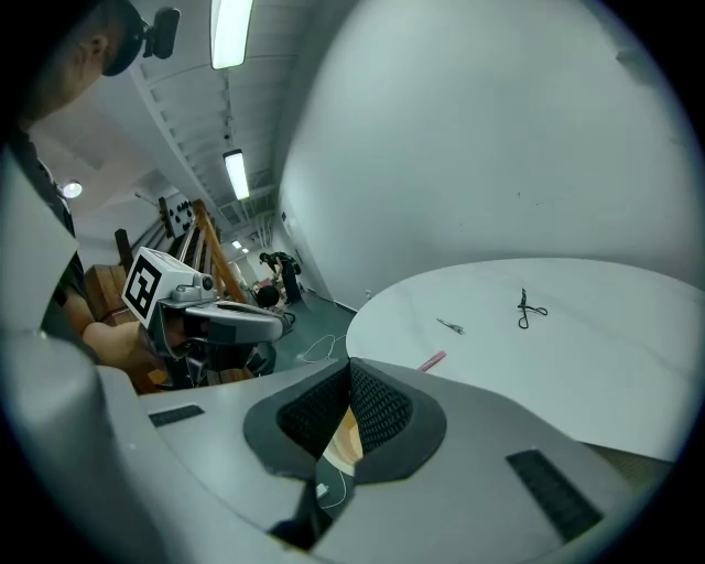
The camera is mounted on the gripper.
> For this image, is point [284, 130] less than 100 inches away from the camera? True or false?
true
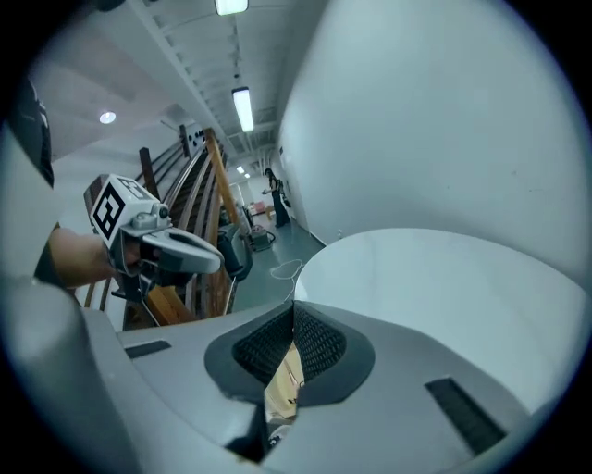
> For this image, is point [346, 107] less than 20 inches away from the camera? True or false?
false
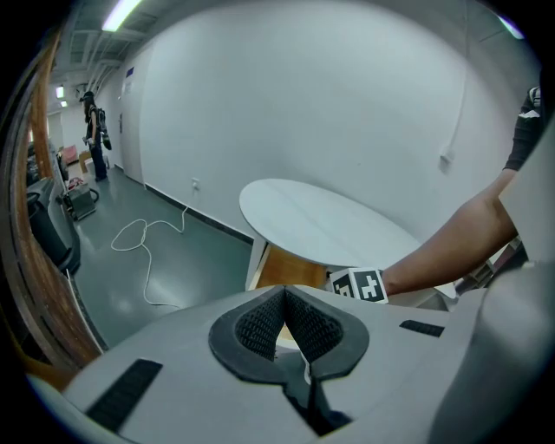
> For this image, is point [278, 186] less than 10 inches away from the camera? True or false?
false
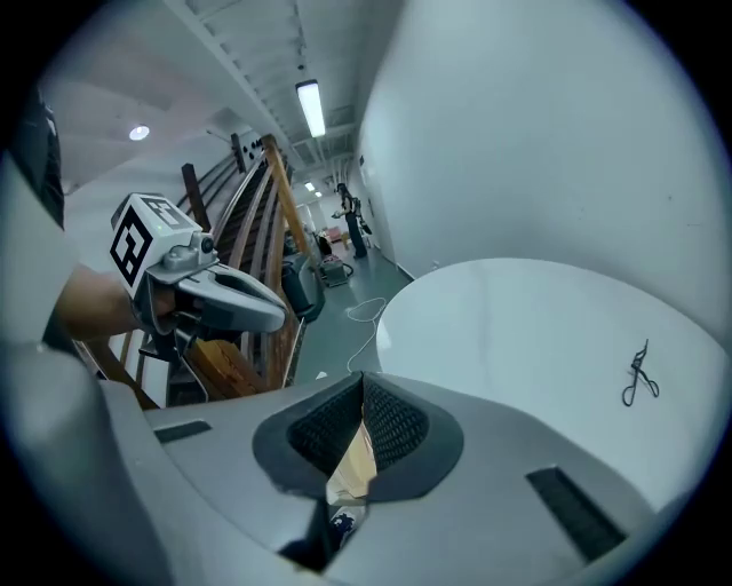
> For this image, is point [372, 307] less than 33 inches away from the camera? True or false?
false
